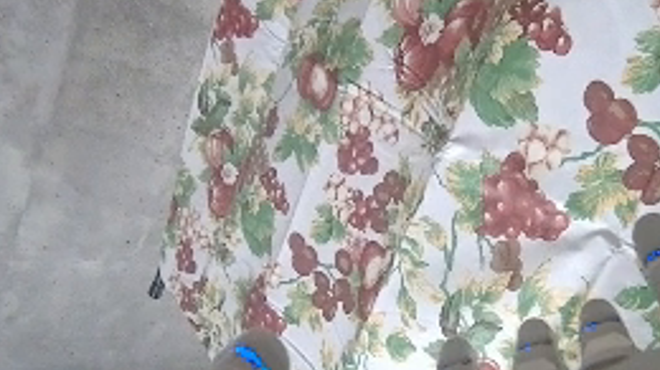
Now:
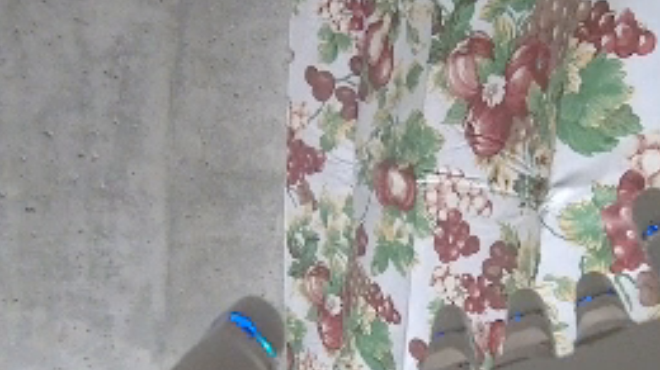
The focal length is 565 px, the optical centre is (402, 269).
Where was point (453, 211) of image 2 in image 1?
[363, 128]
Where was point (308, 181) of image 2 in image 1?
[235, 42]
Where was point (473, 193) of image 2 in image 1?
[385, 118]
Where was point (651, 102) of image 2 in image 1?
[551, 99]
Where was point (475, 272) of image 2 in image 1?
[367, 191]
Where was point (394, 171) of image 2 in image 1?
[320, 67]
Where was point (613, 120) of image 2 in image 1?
[516, 102]
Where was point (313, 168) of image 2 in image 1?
[243, 31]
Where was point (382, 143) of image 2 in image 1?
[316, 34]
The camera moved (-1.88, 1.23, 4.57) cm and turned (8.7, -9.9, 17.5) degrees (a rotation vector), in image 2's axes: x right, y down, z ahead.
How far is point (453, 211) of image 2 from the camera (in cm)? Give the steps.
Same point in image 1: (363, 128)
Lens distortion: small, but non-square pixels can throw off triangulation
Depth ≈ 66.9 cm
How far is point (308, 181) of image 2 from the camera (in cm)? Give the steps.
Same point in image 1: (235, 42)
Lens distortion: small, but non-square pixels can throw off triangulation
Depth ≈ 88.9 cm
